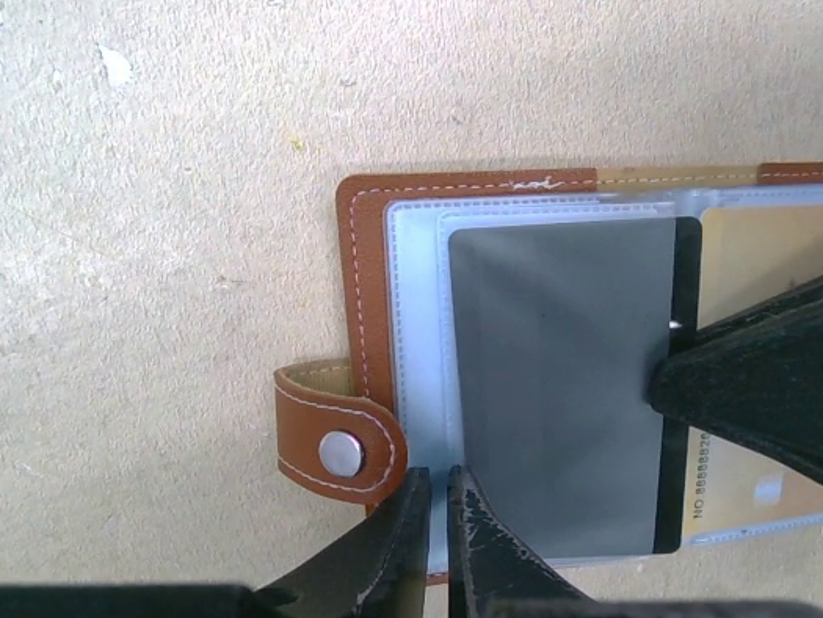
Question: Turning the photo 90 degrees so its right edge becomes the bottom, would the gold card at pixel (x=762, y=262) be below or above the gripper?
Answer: below

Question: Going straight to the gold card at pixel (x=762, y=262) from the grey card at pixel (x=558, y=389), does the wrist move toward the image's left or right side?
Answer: right

